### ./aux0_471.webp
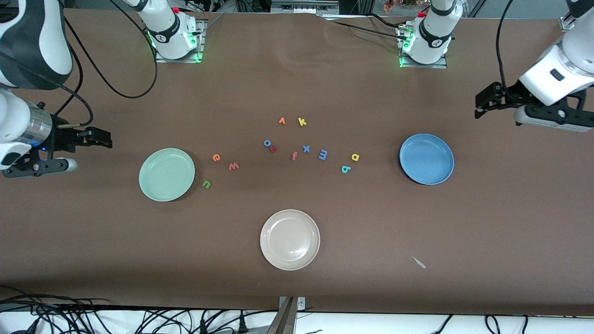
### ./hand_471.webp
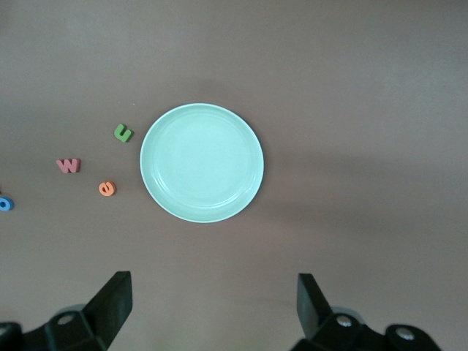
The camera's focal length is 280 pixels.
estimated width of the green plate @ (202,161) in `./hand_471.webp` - 198 mm
